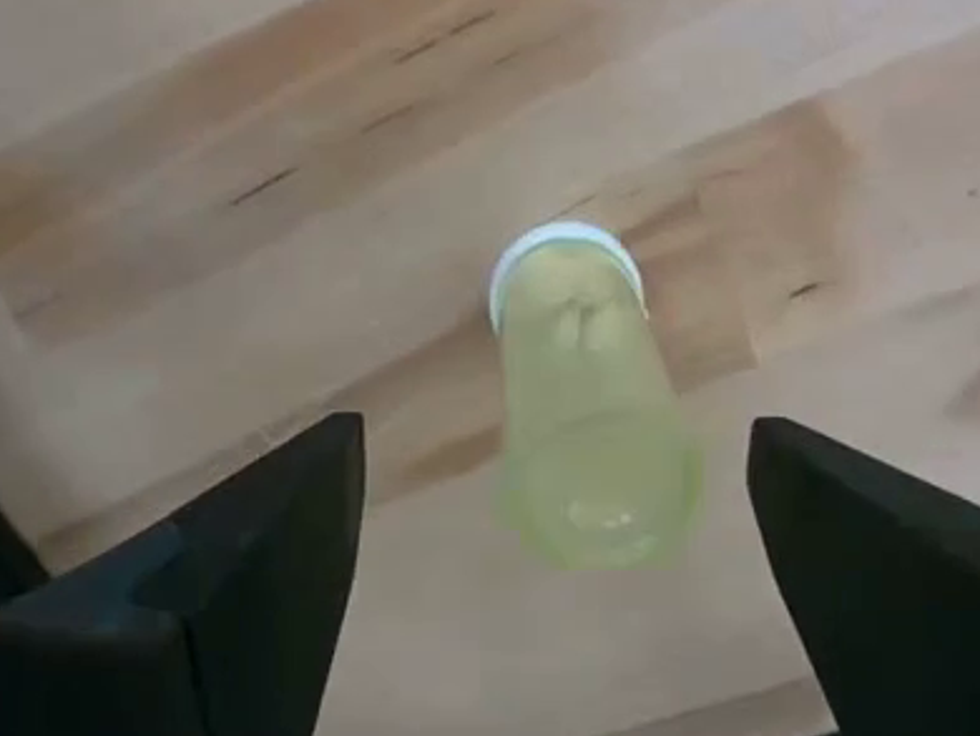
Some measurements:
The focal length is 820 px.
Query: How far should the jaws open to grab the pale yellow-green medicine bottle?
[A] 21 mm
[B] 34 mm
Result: [A]
